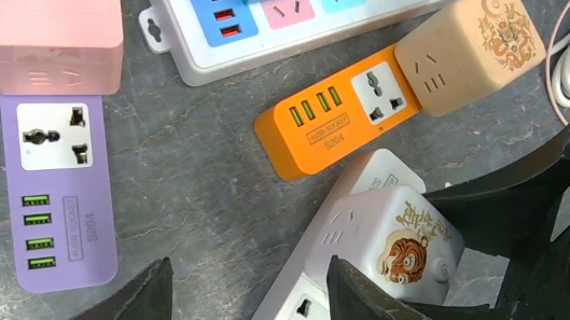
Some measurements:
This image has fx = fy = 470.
tool tip to the purple socket block:
12.7 cm
